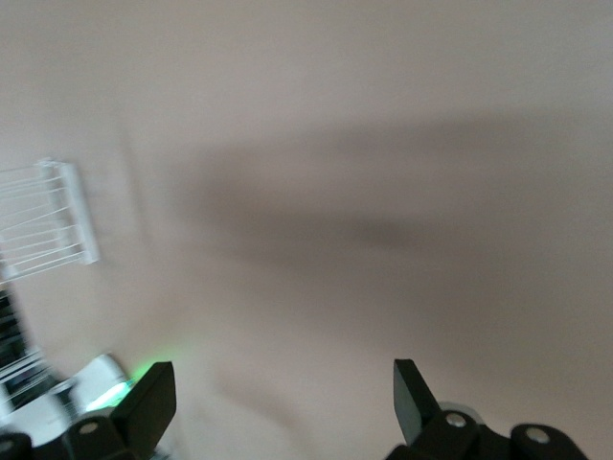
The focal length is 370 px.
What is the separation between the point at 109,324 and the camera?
37.97 inches

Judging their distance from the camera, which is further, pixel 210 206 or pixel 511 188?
pixel 210 206

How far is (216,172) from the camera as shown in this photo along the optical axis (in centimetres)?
54.5

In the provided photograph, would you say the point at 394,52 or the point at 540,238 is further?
the point at 394,52

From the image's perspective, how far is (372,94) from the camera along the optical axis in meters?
0.38

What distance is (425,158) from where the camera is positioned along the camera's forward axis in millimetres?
367

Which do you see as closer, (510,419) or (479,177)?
(479,177)

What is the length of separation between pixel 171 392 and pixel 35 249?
1138mm

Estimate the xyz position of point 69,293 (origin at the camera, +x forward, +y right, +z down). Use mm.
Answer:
(1068, -697, 181)

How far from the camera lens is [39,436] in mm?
857

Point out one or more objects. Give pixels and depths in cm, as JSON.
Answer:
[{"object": "cup holder", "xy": [48, 225], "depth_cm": 97.0}]

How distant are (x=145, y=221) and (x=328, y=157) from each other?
0.44 metres

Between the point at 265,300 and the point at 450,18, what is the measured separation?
0.43 m

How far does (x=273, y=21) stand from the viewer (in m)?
0.42

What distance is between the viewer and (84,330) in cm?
108.9

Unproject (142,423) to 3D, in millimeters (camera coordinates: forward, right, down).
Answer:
(120, -55, 63)

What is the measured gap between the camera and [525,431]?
96 millimetres

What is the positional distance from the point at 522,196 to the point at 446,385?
0.782 ft
